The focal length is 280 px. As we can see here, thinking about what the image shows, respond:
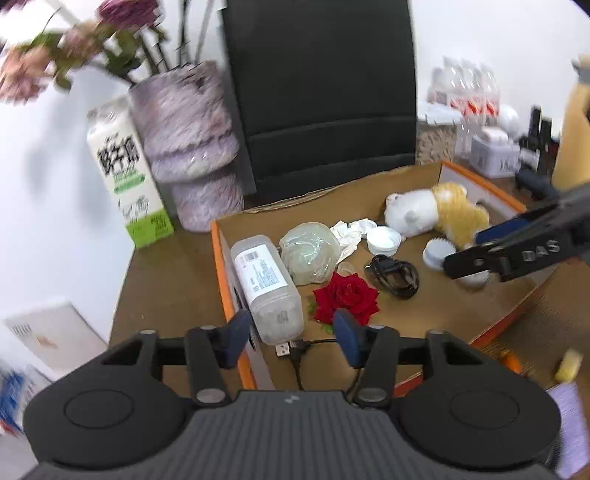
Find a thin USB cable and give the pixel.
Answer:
[295, 349]

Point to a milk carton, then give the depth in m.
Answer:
(127, 173), 0.331 m

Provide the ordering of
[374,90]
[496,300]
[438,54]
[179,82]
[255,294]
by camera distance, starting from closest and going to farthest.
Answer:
[255,294]
[496,300]
[179,82]
[374,90]
[438,54]

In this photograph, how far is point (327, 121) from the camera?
34.2 centimetres

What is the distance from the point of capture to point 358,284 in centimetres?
24.3

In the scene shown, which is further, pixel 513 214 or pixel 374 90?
pixel 374 90

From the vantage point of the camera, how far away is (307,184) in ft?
1.279

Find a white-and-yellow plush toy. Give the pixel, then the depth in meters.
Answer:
(438, 214), 0.298 meters

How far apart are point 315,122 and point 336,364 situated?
0.292 meters

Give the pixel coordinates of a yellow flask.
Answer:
(575, 129)

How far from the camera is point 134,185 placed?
1.134ft

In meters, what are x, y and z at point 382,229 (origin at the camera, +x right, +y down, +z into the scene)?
(0.107, -0.021, 0.319)

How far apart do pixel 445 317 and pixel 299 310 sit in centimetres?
14.2

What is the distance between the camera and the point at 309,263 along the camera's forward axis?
25.7cm

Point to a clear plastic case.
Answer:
(268, 286)

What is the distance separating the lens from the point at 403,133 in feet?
1.200

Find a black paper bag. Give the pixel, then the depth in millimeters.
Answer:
(320,92), 316 millimeters

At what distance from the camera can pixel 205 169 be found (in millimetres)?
331

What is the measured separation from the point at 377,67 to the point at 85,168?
1.681ft

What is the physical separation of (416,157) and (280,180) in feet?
0.766

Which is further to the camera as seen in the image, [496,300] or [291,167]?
[291,167]

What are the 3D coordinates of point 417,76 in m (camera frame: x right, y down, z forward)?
(0.242, -0.329, 0.417)

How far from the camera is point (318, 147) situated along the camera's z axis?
14.25 inches
